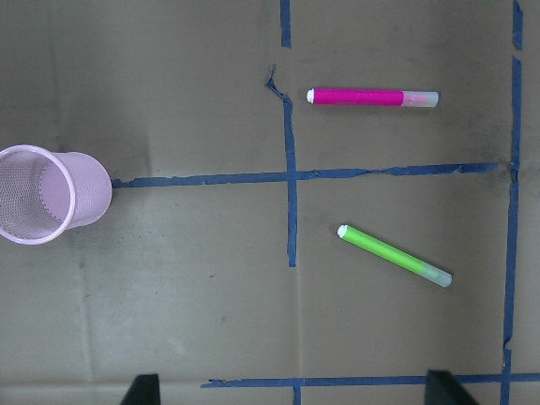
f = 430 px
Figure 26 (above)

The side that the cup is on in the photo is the left.
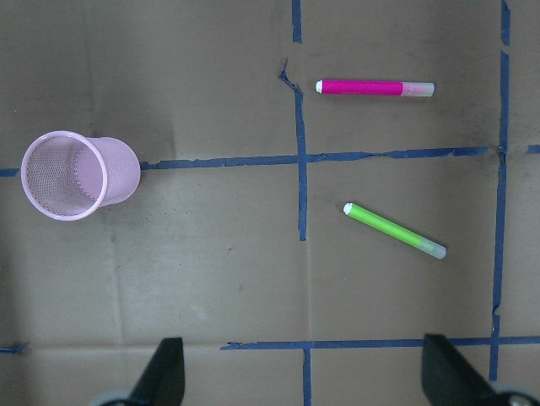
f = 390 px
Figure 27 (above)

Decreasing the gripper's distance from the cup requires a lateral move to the left.
